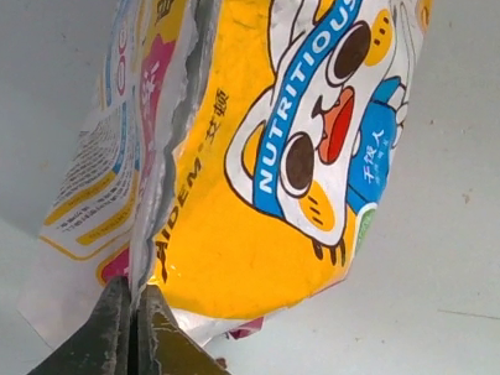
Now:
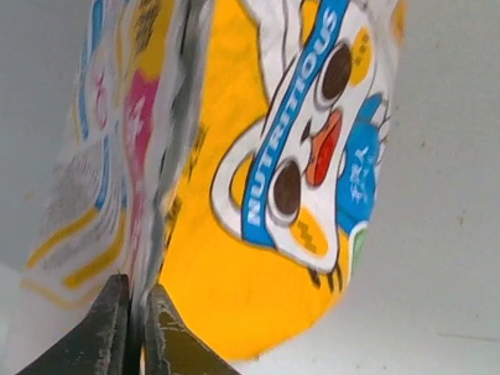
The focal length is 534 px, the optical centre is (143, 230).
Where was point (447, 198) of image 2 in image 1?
[454, 176]
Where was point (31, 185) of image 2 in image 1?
[46, 154]
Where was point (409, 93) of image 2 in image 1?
[419, 71]
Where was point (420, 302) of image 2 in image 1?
[422, 278]
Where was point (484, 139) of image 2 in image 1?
[494, 118]
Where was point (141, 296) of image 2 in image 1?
moved
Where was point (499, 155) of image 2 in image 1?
out of view
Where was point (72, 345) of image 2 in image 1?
on the gripper
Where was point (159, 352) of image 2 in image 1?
on the gripper
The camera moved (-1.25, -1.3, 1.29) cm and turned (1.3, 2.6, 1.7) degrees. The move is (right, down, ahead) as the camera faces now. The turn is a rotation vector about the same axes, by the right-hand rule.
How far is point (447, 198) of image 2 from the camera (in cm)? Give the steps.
In image 1: (454, 176)
Lens distortion: small
Corrected for the turn = (454, 176) rotated by (-1.3, -2.6, -1.7) degrees = (420, 181)
Disparity in x = 420 − 447 = -27 px
Pixels from centre = 420 − 143 = 277 px
Depth = (focal length × move right − pixels from centre × move ahead) ÷ disparity = (534 × (-1.25) − 277 × 1.29) ÷ (-27) = (-667.5 − 357.33) ÷ (-27) = -1024.83 ÷ (-27) = 38.0 cm
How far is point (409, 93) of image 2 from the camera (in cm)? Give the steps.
In image 1: (419, 71)
Lens distortion: small
Corrected for the turn = (419, 71) rotated by (-1.3, -2.6, -1.7) degrees = (383, 80)
Disparity in x = 383 − 409 = -26 px
Pixels from centre = 383 − 143 = 240 px
Depth = (focal length × move right − pixels from centre × move ahead) ÷ disparity = (534 × (-1.25) − 240 × 1.29) ÷ (-26) = (-667.5 − 309.6) ÷ (-26) = -977.1 ÷ (-26) = 37.6 cm
